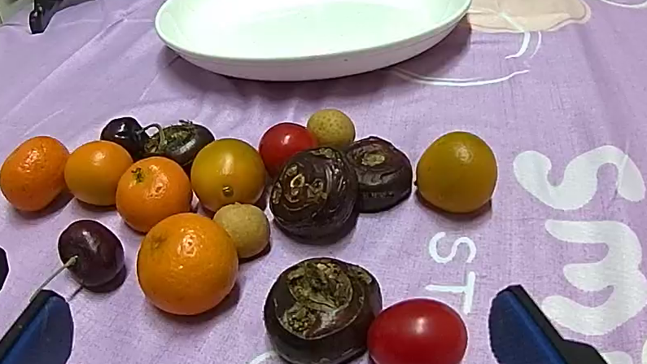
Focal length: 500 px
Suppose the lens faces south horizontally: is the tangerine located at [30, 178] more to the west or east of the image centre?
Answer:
east
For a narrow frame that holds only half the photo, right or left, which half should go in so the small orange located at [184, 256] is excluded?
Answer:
right
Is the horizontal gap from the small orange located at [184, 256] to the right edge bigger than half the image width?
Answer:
yes
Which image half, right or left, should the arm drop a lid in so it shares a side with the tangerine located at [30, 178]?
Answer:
left
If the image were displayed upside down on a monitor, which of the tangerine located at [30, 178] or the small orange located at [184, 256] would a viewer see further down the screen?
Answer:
the tangerine
